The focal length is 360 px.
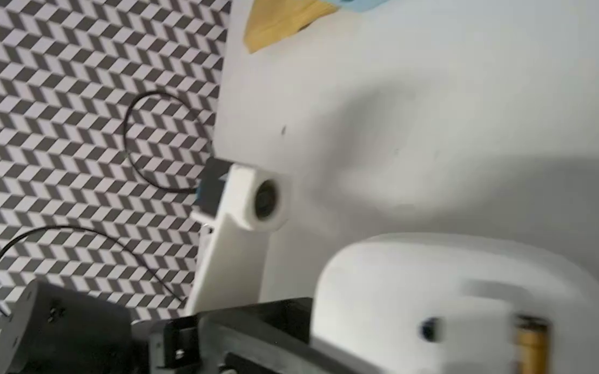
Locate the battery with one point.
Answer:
[531, 361]

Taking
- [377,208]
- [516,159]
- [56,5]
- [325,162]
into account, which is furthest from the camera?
[56,5]

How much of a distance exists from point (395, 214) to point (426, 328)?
88mm

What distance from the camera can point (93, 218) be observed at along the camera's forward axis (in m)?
0.57

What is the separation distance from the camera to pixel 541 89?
0.486ft

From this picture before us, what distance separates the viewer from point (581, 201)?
0.13m

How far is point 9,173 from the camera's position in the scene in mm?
496

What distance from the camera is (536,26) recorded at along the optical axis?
153 mm

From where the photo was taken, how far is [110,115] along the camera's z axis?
1.875 ft

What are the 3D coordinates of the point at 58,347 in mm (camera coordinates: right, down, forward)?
(-112, 70, 149)

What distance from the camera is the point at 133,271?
610 millimetres

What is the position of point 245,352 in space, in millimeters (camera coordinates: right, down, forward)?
(-21, 58, 134)

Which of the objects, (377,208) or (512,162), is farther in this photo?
(377,208)

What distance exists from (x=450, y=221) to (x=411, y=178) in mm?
28

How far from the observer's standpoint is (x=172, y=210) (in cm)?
63.9

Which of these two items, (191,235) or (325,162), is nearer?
(325,162)

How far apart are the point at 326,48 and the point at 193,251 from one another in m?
0.50

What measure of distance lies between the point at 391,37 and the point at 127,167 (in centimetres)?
51.4
